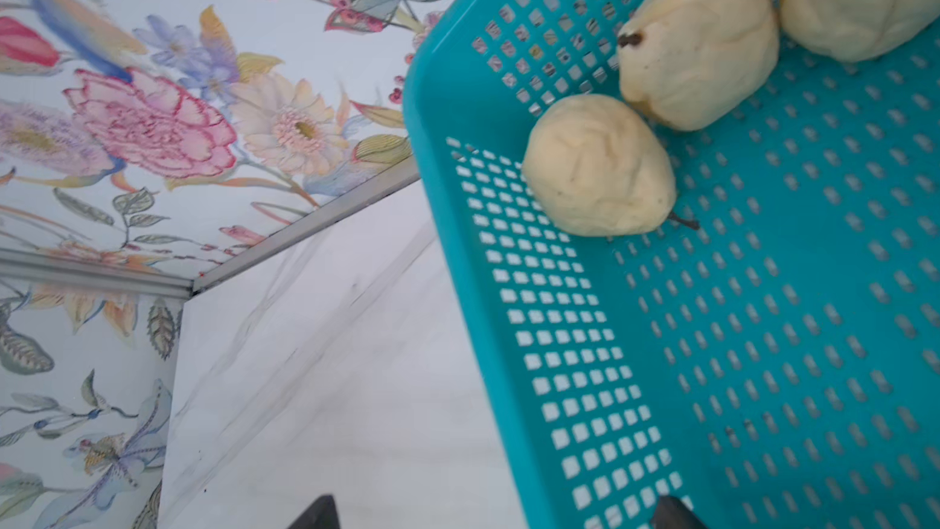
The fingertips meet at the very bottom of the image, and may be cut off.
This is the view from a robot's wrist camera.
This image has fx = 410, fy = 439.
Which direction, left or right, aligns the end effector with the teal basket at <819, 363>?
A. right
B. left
A
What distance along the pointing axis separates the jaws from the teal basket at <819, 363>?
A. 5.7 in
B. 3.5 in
B
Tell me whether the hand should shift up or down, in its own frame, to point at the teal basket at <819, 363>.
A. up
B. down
B
